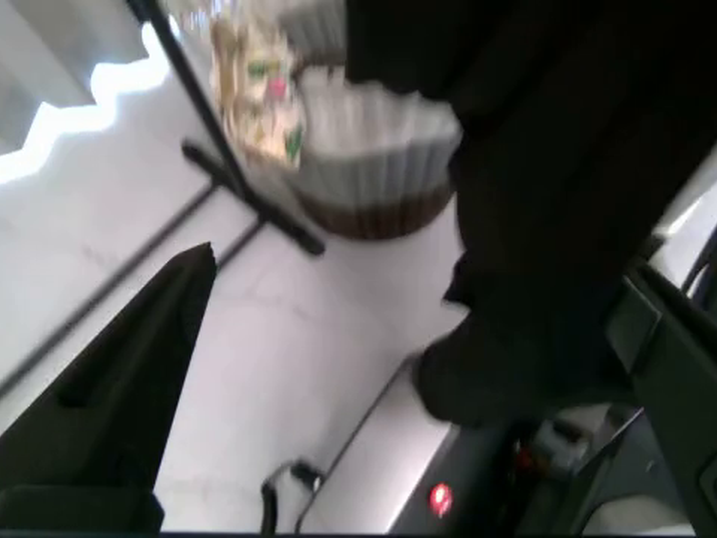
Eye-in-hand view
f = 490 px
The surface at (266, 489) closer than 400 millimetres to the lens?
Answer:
Nope
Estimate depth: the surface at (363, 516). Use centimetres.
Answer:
55.0 centimetres
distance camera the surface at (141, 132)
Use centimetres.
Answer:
111.3 centimetres
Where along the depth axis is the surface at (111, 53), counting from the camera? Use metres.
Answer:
1.172 metres
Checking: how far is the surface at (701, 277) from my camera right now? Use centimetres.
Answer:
34.2 centimetres
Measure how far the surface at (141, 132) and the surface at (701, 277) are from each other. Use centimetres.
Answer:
111.4 centimetres
